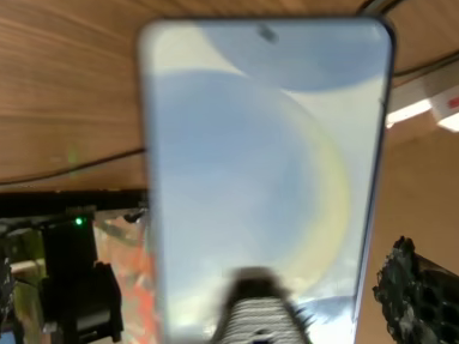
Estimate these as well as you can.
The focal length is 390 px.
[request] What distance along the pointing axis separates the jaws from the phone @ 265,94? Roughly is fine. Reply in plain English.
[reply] Projected onto the approach axis, the distance from the fingertips to the phone @ 265,94 comes to 0.04 m.
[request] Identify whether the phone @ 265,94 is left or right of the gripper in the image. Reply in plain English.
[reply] The phone @ 265,94 lies to the gripper's right.
